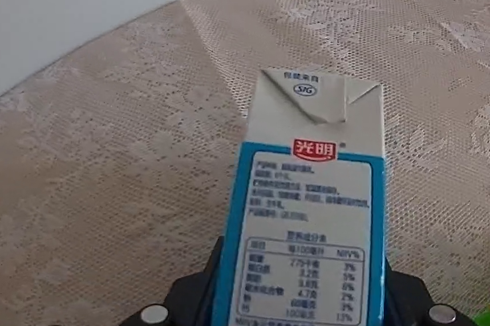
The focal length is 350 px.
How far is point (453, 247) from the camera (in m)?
0.15
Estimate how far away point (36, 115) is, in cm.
15.6
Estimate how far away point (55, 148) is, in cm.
14.9
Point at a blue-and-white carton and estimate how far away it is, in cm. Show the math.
Pixel: (300, 277)
Endpoints: (223, 250), (384, 265)
Size in pixels = √((384 - 223)² + (265 - 250)²) = 162 px
Real size ≈ 3.9 cm
Distance = focal length × real size / size in pixels = 350 × 3.9 / 162 = 8.4 cm
